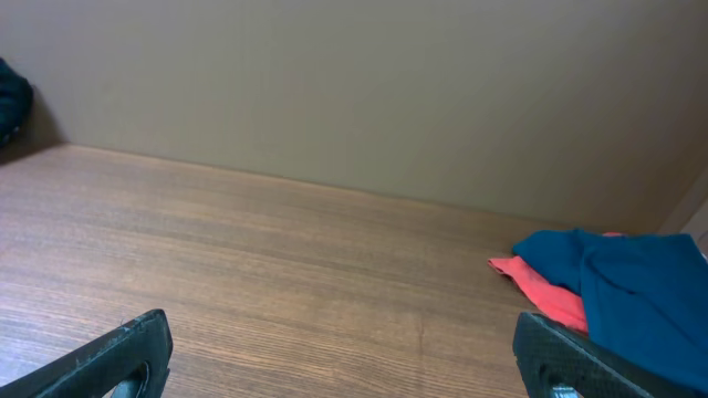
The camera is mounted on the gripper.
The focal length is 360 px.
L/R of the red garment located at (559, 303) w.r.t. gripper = right
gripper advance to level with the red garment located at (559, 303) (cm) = 26
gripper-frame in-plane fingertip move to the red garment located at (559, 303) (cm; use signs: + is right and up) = [24, -21]
